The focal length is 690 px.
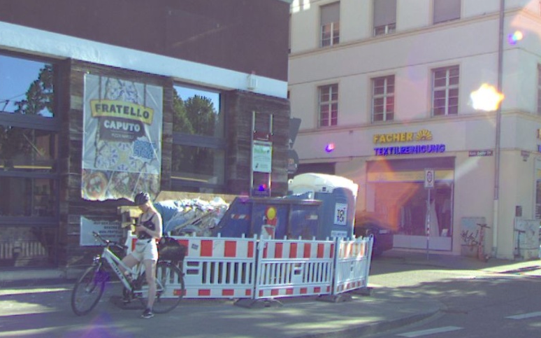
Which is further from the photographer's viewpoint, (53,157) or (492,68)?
(492,68)

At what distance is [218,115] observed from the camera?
15.5 m

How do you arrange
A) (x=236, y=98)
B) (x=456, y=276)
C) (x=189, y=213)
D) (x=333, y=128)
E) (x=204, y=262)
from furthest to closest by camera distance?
(x=333, y=128) → (x=456, y=276) → (x=236, y=98) → (x=189, y=213) → (x=204, y=262)

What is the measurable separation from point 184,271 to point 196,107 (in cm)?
706

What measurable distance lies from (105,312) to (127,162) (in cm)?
416

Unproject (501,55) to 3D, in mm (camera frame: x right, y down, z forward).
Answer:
(7960, -3752, 25837)

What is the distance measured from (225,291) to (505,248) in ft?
55.5

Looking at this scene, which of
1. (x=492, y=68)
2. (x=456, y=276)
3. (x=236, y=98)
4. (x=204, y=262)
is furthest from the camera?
(x=492, y=68)

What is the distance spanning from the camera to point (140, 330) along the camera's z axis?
815 cm

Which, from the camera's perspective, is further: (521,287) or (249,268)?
(521,287)

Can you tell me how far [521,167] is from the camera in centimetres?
2535

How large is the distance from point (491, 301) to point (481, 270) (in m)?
6.20

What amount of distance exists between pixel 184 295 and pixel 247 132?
5.20 meters

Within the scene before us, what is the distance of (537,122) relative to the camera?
26.2 meters

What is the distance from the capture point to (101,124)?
41.0 feet

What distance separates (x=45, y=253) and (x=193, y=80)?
4674 mm

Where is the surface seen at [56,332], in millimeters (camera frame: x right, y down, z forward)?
(-2479, 1815, 7726)

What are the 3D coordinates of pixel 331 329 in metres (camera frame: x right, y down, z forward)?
(0.79, 2.04, 9.22)

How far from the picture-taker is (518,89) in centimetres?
2535

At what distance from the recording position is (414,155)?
27.8m

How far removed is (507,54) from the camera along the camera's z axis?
25.7m

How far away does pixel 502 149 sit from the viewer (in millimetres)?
25450

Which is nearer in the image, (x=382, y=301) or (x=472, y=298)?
(x=382, y=301)
